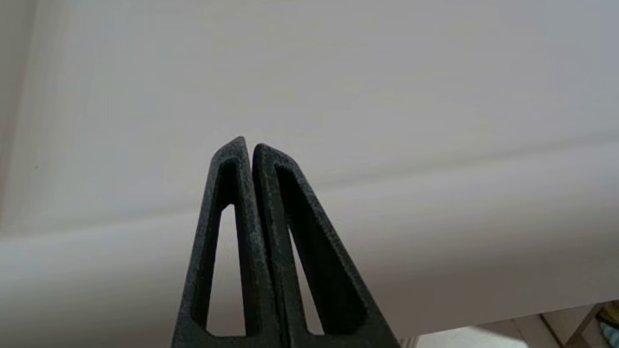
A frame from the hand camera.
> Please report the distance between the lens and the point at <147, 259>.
193 millimetres
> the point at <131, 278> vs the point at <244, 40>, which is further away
the point at <244, 40>
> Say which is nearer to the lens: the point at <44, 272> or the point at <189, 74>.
the point at <44, 272>
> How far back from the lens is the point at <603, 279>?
256 millimetres
